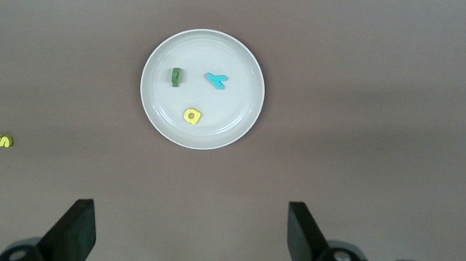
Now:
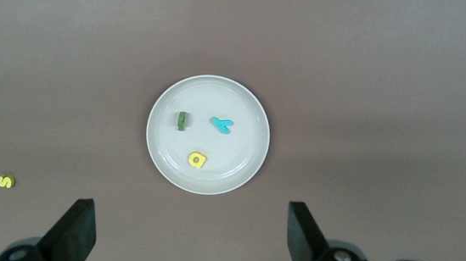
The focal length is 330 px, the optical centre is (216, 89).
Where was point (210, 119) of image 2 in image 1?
[205, 75]
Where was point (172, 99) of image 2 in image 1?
[165, 55]
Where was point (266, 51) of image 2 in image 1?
[260, 3]
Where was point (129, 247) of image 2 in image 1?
[128, 202]
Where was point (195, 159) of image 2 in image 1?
[190, 115]
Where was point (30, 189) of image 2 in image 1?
[28, 148]
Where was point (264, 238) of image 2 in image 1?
[260, 191]
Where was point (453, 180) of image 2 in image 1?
[447, 131]
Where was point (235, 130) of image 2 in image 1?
[230, 86]
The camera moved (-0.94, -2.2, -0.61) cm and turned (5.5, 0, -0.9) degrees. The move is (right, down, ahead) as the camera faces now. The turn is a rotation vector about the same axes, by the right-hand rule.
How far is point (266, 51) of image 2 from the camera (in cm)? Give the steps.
Match in image 1: (260, 3)
Lens distortion: small
Corrected for the turn = (260, 3) rotated by (-5.5, 0, 0.9) degrees = (260, 37)
Disparity in y = 37 - 51 = -14 px
Pixels from centre = 37 - 89 = -52 px
Depth = (focal length × move down - pixels from centre × move ahead) / disparity = (330 × (-2.2) - (-52) × (-0.61)) / (-14) = (-726 - 31.72) / (-14) = -757.72 / (-14) = 54.1 cm
